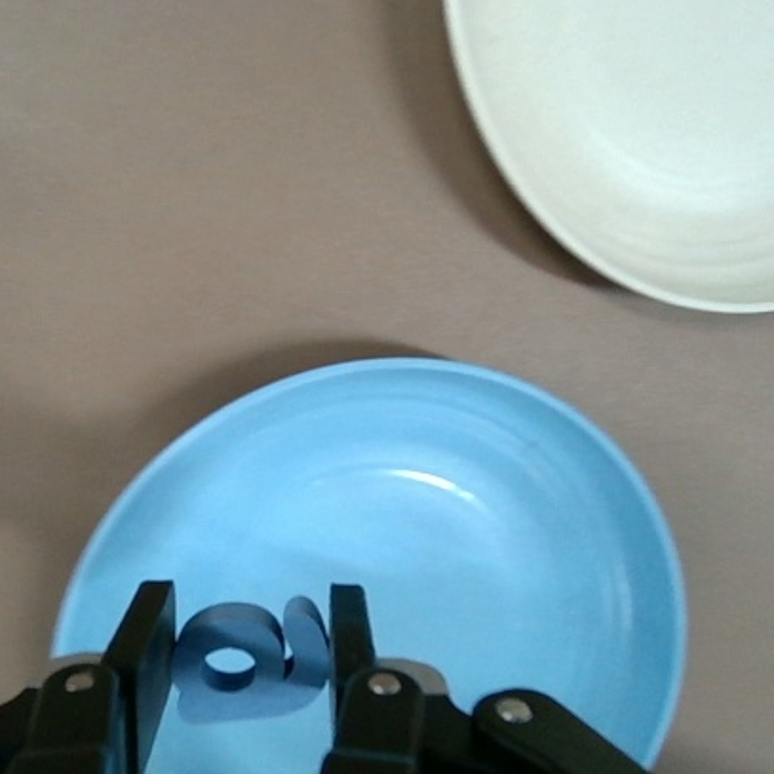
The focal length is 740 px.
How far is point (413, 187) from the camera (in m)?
0.230
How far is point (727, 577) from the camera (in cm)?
26.9
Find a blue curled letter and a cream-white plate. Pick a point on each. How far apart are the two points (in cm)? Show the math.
Blue curled letter: at (280, 683), depth ≈ 15.5 cm
Cream-white plate: at (681, 69), depth ≈ 23.2 cm
Difference in the image plane ≈ 20.4 cm
Depth difference = 23.2 − 15.5 = 7.7 cm
Total distance = √(difference in the image plane² + depth difference²) = √(20.4² + 7.7²) = 21.8 cm
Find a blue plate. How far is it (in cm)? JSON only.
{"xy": [436, 483], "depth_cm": 23.8}
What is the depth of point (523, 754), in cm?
9.9
